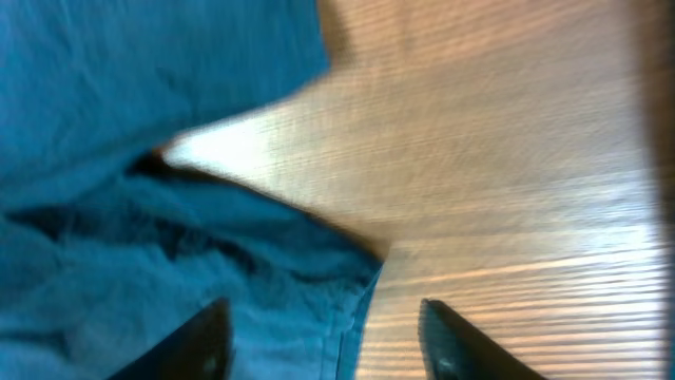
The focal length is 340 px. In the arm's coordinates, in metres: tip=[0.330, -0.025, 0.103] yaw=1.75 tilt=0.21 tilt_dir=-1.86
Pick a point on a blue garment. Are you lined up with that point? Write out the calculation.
Blue garment: at (130, 246)
Spot straight below the gripper: (371, 187)
Offset right in the image ≈ -0.161 m
Offset up in the image ≈ -0.050 m
Image right, in the arm's axes = (cos(yaw), sin(yaw)) = (cos(1.75), sin(1.75)) = (-0.178, 0.984)
Image up, in the arm's axes = (-sin(yaw), cos(yaw)) = (-0.984, -0.178)
Move = offset right · image right + offset up · image up = -0.161 · (-0.178, 0.984) + (-0.050) · (-0.984, -0.178) = (0.078, -0.150) m
Target = tip + move = (0.330, -0.025) + (0.078, -0.150) = (0.408, -0.175) m
Length of the move = √(0.078² + (-0.150)²) = 0.169 m
Lined up (within 0.02 m)? 0.169 ≥ 0.02, so no
